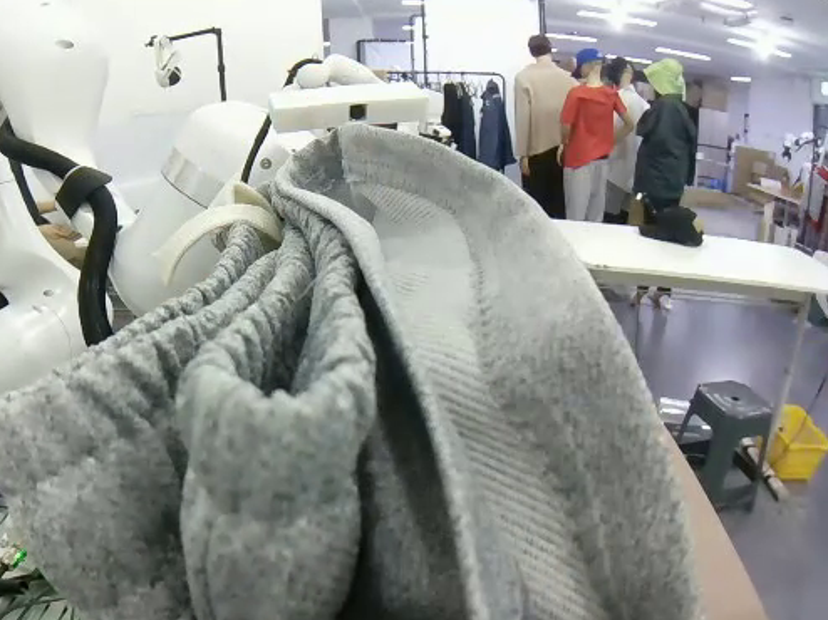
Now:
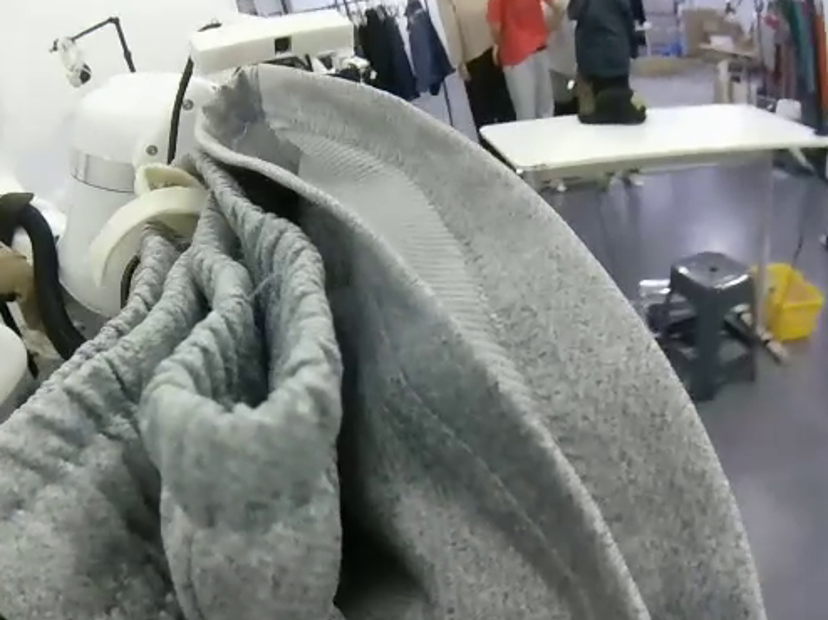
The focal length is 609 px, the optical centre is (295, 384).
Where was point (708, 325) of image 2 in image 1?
[719, 451]
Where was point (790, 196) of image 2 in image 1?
[811, 345]
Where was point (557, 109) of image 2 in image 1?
[605, 219]
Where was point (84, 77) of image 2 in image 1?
[173, 79]
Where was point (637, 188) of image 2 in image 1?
[665, 310]
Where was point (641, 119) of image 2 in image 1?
[696, 242]
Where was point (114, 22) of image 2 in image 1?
[216, 33]
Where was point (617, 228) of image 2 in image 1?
[640, 345]
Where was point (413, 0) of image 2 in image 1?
[492, 84]
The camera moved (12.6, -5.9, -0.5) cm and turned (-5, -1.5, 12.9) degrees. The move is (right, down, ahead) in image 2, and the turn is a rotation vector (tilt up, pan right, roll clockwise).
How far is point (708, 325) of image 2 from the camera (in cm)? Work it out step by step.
Same point in image 1: (719, 451)
Lens distortion: too large to triangulate
Depth by eye ~ 161.5 cm
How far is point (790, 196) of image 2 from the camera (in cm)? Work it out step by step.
Same point in image 1: (811, 345)
Lens distortion: too large to triangulate
Depth by eye ~ 275.3 cm
